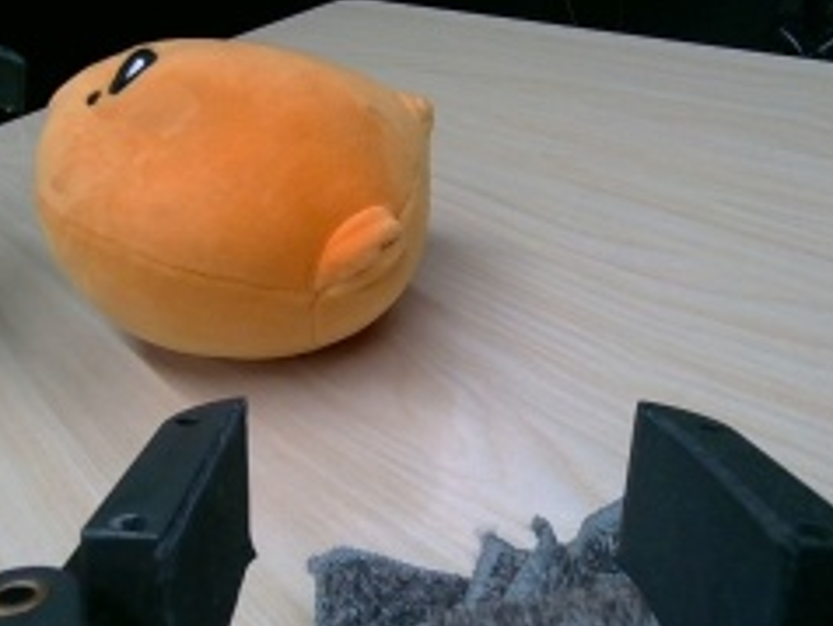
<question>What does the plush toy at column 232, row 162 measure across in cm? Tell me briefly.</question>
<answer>Maybe 13.2 cm.</answer>
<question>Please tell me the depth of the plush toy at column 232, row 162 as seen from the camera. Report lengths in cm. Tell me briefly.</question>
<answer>Roughly 23.2 cm from the viewpoint.</answer>
